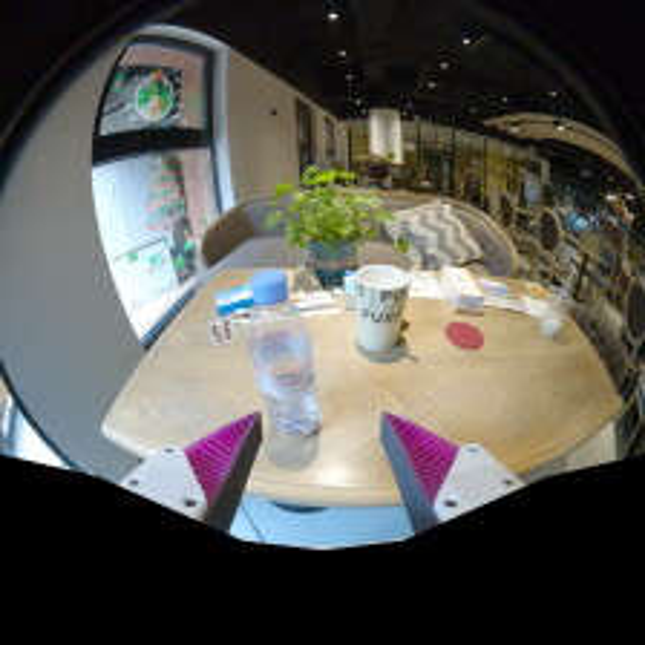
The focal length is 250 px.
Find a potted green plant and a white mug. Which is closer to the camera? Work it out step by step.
Potted green plant: at (332, 214), depth ~ 54.5 cm
White mug: at (381, 306), depth ~ 37.9 cm
Comparison: 37.9 < 54.5
Closer to the camera: white mug
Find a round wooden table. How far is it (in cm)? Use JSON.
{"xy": [433, 395], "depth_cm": 34.8}
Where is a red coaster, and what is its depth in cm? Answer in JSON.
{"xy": [465, 335], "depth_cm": 45.9}
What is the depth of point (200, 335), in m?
0.496
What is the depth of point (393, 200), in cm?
145.4
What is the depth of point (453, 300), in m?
0.537
